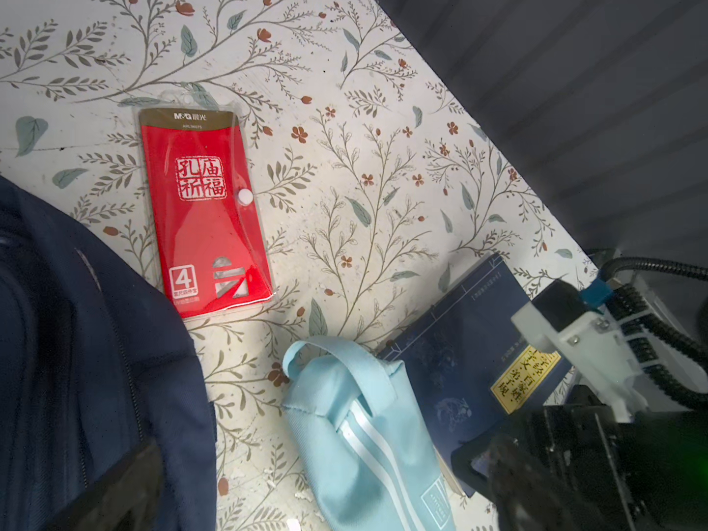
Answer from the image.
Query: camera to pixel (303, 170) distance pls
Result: 12.2 in.
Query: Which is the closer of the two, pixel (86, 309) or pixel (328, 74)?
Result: Pixel (86, 309).
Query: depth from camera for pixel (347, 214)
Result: 12.5 in.
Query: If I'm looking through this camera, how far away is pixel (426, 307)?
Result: 13.1 in.
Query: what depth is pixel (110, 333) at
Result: 6.0 in.
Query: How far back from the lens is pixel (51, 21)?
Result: 9.5 in.
